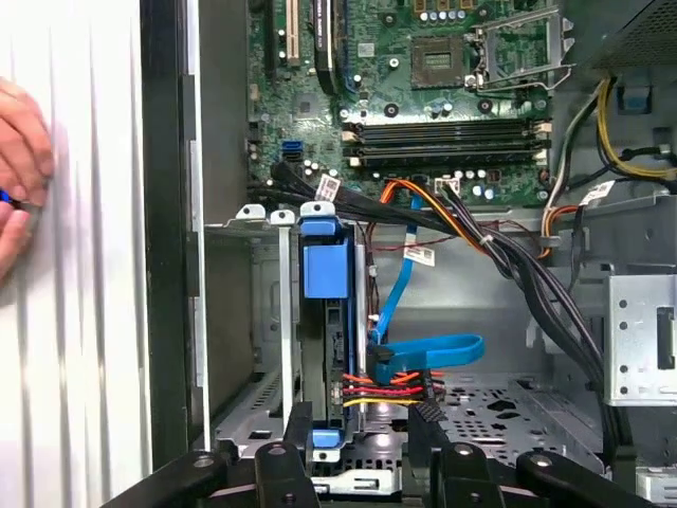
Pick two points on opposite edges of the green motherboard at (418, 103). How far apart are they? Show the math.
True span: about 24.5 cm
Opposite edges: (249, 103), (549, 103)
Apparent span = 549 - 249 = 300 px
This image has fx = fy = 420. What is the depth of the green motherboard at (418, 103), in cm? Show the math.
Distance from the camera = focal length * true span / apparent span = 420 * 24.5 / 300 = 34.3 cm
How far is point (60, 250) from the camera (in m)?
0.40
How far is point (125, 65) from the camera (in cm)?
38.7
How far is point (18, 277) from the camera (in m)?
0.40
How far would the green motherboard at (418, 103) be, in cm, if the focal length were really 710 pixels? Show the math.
Distance from the camera = focal length * true span / apparent span = 710 * 24.5 / 300 = 58.0 cm
